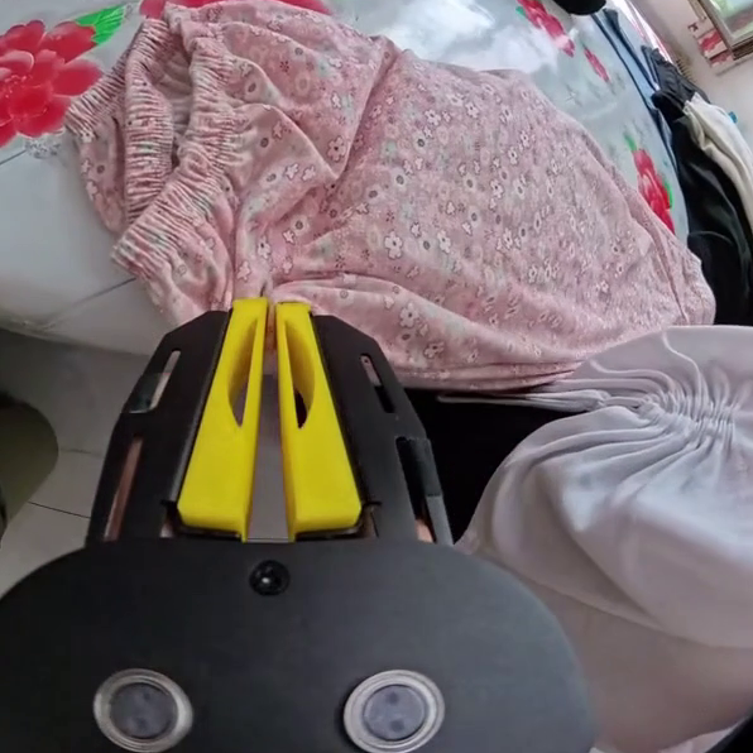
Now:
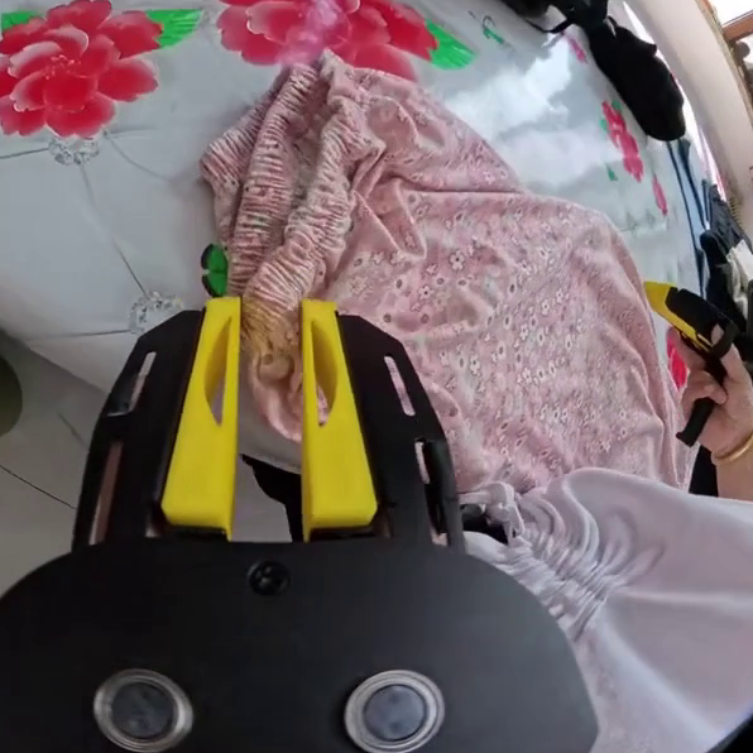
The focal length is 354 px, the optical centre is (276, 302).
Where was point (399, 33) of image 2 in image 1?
out of view
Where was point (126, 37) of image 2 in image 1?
[65, 44]
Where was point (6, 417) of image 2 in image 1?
[45, 459]
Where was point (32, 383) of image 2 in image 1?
[60, 415]
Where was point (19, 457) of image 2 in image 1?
[69, 493]
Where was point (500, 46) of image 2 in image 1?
out of view
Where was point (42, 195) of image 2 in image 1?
[30, 189]
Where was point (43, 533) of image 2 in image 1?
hidden
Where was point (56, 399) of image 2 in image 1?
[87, 426]
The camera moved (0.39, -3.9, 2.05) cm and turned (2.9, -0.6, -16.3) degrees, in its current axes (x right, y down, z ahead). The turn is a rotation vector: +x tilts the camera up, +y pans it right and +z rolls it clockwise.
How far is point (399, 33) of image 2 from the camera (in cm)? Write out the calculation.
In image 1: out of view, so can't triangulate
Depth ≈ 23.3 cm
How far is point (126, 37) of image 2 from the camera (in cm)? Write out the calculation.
In image 1: (65, 44)
Lens distortion: too large to triangulate
Depth ≈ 18.1 cm
